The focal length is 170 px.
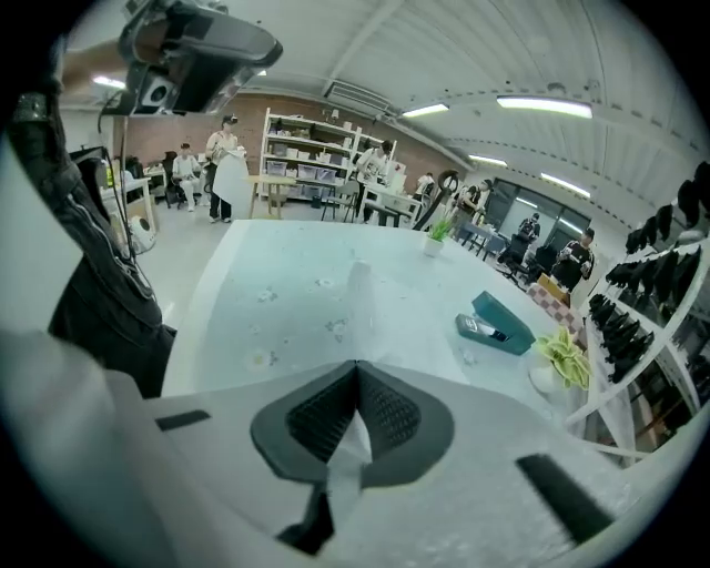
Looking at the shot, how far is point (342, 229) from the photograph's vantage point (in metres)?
0.44

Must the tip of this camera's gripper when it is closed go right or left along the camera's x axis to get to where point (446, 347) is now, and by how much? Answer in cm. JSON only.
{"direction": "right", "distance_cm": 12.0}

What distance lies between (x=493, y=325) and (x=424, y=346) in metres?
0.11

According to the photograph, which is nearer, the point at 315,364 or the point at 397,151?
the point at 315,364

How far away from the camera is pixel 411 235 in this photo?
0.56 metres

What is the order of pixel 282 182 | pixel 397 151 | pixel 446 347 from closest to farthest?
pixel 446 347 → pixel 282 182 → pixel 397 151

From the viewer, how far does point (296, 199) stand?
387.2 centimetres

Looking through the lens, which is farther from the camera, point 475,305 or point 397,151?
point 397,151

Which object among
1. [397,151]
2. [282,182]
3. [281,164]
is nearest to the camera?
[282,182]

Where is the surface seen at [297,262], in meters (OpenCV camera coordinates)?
(-0.095, -0.025, 0.259)

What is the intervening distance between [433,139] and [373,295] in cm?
584.6

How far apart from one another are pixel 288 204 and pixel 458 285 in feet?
12.93

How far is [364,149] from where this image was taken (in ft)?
11.42

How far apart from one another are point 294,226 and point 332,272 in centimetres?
20.1

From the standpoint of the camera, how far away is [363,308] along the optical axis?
210 mm

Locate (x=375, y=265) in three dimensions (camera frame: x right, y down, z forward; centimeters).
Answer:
(3.6, -2.3, 31.2)

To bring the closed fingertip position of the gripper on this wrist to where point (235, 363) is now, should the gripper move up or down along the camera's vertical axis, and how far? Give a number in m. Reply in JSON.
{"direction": "down", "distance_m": 0.021}

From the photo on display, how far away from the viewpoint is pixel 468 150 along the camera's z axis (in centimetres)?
370.5

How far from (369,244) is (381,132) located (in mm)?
4794

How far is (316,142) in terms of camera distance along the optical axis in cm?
301.7

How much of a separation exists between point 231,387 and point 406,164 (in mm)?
5343

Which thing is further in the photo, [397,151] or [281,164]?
[397,151]

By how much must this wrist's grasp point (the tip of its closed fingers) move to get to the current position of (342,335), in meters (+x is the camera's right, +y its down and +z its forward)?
(-0.008, 0.008, 0.063)

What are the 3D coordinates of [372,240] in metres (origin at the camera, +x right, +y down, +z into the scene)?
(0.040, -0.097, 0.423)

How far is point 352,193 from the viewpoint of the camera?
275.9 centimetres

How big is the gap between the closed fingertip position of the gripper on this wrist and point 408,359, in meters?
0.09

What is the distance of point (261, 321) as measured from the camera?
15.7cm
